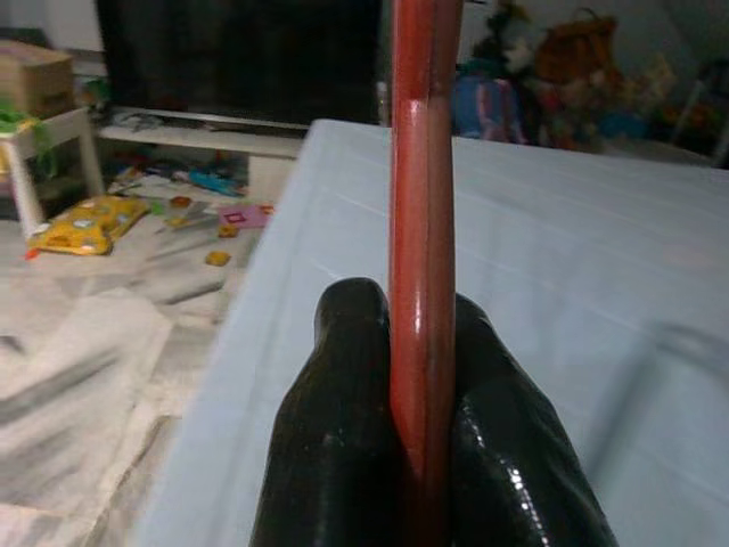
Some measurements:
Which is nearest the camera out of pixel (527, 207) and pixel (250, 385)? Going with pixel (250, 385).
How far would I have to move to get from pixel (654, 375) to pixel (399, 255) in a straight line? ~299 mm
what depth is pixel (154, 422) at The depth is 1027 mm.
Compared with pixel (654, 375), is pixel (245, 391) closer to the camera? yep
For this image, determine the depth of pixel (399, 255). About 68 mm from the camera.
